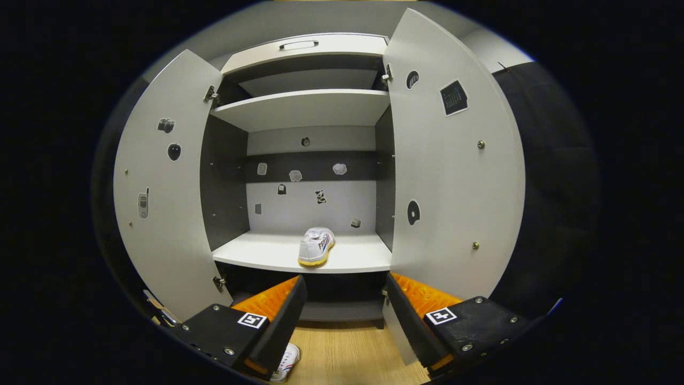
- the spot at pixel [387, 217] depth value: 0.476 metres
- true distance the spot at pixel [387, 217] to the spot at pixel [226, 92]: 0.696 metres
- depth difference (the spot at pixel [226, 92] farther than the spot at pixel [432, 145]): 0.161 metres
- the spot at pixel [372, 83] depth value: 0.505 metres
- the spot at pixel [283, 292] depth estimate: 0.114 metres
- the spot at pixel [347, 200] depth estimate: 0.630 metres
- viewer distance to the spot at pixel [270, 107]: 0.389 metres
